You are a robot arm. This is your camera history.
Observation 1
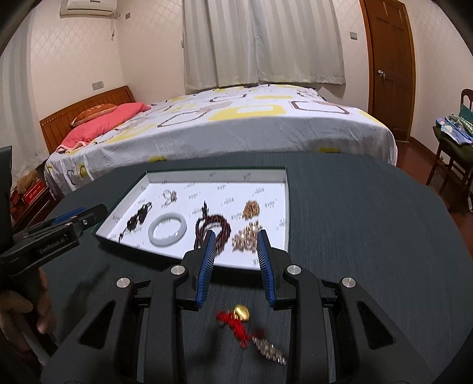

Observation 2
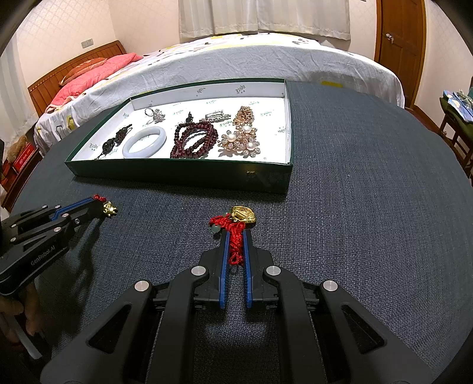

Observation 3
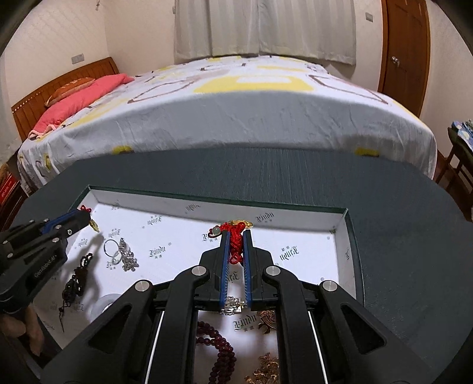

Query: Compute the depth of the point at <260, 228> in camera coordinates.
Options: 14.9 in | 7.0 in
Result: 7.0 in
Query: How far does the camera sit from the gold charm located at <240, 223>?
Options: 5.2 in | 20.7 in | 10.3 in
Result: 5.2 in
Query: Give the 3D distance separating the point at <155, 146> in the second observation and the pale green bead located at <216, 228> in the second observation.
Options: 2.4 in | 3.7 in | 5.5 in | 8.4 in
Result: 5.5 in
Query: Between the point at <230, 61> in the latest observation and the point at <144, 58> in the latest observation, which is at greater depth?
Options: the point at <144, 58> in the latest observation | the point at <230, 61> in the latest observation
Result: the point at <144, 58> in the latest observation
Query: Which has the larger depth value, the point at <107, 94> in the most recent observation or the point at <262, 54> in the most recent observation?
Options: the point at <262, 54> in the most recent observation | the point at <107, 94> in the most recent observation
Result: the point at <262, 54> in the most recent observation
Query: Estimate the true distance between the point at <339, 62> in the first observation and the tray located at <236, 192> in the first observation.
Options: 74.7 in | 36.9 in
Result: 74.7 in
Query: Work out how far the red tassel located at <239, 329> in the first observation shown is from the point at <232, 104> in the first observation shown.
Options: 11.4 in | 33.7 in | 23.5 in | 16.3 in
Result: 33.7 in
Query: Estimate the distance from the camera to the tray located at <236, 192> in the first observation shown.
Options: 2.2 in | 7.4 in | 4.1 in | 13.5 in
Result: 13.5 in
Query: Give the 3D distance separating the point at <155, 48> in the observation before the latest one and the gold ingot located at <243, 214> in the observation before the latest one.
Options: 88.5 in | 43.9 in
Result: 88.5 in
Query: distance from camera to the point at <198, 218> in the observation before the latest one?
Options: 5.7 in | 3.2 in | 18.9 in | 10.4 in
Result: 5.7 in
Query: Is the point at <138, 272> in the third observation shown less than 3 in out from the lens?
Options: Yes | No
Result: No
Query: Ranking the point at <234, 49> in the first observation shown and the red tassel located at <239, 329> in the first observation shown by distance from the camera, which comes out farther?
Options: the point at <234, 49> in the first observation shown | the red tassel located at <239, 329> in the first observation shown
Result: the point at <234, 49> in the first observation shown
